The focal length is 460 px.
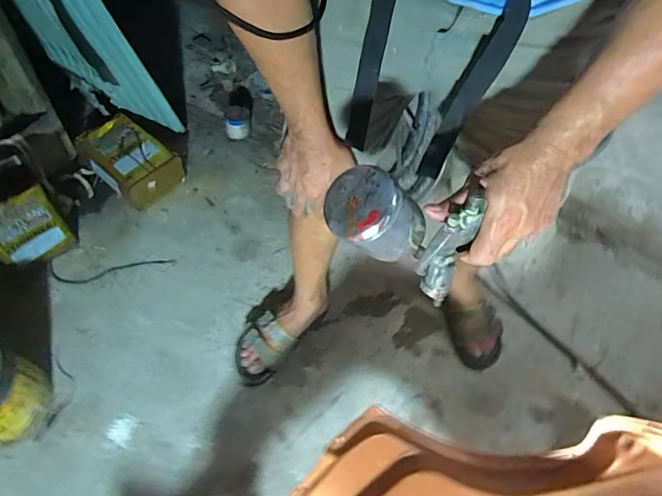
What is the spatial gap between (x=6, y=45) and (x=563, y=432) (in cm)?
145.3

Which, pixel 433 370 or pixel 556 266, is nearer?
pixel 433 370

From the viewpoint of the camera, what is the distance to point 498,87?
0.532 m

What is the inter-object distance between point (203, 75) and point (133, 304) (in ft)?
2.748

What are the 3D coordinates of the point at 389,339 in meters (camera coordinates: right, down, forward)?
(0.131, 0.210, 1.081)

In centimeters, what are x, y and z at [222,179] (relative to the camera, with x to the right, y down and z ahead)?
(-31.6, -19.9, 128.6)

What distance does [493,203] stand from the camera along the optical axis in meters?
0.448

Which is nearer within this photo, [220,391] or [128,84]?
[220,391]

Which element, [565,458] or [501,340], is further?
[501,340]

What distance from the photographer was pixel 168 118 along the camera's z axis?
1.295 m

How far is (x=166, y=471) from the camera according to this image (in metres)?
0.894

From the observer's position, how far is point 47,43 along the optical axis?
3.412 feet

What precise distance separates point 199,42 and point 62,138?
619 millimetres

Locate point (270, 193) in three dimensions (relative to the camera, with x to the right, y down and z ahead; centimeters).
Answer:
(-17.0, -15.3, 124.9)

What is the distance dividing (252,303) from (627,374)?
0.859m

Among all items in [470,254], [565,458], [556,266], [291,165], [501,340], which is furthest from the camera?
[556,266]

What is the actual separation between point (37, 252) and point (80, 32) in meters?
0.522

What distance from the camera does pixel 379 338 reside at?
1.080 meters

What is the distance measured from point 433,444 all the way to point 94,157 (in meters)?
1.062

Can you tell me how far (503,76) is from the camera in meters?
0.521

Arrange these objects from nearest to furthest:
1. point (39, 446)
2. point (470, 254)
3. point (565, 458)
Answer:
1. point (470, 254)
2. point (565, 458)
3. point (39, 446)

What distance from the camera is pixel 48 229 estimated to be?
1.016 meters

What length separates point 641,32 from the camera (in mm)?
372
